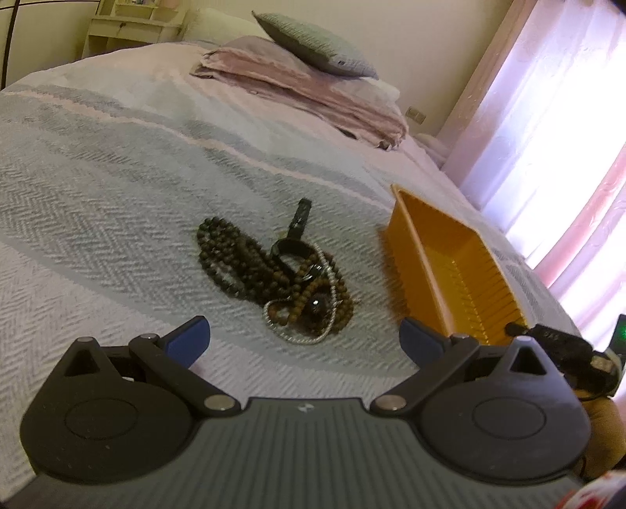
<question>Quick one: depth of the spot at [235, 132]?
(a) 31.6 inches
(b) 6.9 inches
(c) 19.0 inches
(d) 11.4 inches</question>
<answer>(c)</answer>
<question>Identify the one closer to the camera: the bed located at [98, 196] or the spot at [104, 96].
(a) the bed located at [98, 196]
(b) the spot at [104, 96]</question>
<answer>(a)</answer>
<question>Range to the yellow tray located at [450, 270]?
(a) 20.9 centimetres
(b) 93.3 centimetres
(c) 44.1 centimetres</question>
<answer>(c)</answer>
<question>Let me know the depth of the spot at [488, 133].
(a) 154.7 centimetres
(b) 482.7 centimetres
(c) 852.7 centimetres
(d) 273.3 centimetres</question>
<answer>(a)</answer>
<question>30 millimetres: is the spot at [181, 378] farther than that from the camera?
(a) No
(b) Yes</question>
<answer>(b)</answer>
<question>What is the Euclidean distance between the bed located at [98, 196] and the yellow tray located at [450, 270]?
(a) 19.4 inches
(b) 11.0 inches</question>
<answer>(a)</answer>
